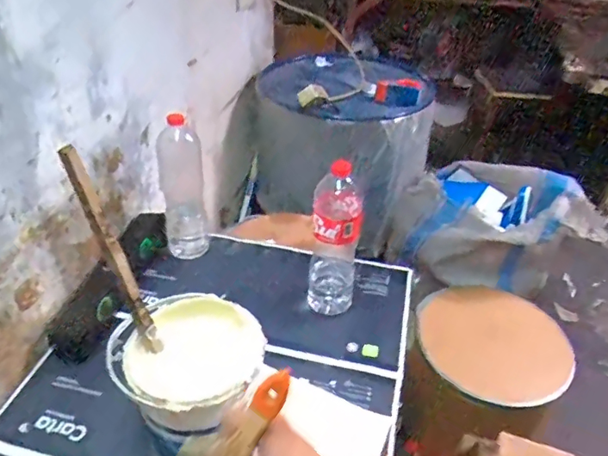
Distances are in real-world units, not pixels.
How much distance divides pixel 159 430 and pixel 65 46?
656mm

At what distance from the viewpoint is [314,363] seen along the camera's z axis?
0.92 meters

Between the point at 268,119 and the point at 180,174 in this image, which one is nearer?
the point at 180,174

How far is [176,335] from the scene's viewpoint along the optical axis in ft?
2.42

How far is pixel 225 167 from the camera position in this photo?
1.85 meters

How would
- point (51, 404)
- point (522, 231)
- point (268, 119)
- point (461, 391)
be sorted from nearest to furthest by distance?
point (51, 404), point (461, 391), point (522, 231), point (268, 119)

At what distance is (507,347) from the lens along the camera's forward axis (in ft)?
5.56

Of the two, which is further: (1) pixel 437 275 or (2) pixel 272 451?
(1) pixel 437 275

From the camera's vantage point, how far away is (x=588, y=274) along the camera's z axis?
141.9 cm

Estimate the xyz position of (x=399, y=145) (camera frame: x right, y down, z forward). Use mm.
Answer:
(305, -264, 1619)

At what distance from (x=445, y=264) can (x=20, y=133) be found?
3.995 feet

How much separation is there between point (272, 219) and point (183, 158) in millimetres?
719

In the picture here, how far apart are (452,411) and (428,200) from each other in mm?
643

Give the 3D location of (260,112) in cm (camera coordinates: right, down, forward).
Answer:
(-15.6, -41.5, 181.1)

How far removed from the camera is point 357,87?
5.968 ft

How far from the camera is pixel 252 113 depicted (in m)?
1.82

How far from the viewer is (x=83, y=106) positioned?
3.047 ft

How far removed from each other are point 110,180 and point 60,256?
193 millimetres

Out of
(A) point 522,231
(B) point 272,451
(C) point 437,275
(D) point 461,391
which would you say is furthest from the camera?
(C) point 437,275

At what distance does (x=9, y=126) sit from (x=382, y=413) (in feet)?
2.42

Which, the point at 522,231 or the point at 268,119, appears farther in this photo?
the point at 268,119

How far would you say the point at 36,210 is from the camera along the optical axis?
0.86m

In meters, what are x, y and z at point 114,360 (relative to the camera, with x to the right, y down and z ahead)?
(-0.259, 0.182, 0.693)
